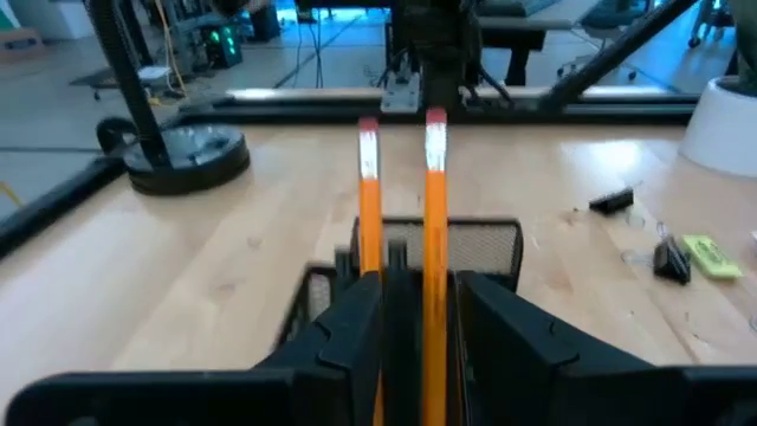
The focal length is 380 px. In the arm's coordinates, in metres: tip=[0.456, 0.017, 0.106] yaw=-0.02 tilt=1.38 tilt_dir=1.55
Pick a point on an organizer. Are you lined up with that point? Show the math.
Organizer: at (474, 251)
Spot straight below the gripper: (417, 288)
Error right in the picture ≈ 0.046 m
Error up in the picture ≈ 0.113 m
Picture right, in the arm's axes = (cos(yaw), sin(yaw)) = (cos(-0.02), sin(-0.02)) = (1.000, -0.020)
Picture up, in the arm's axes = (-sin(yaw), cos(yaw)) = (0.020, 1.000)
Move = error right * picture right + error up * picture up = 0.046 * (1.000, -0.020) + 0.113 * (0.020, 1.000) = (0.048, 0.112) m
Goal = tip + move = (0.456, 0.017) + (0.048, 0.112) = (0.504, 0.129) m
Distance to move = sqrt(0.048^2 + 0.112^2) = 0.122 m
Lined up (within 0.02 m)? 0.122 >= 0.02, so no
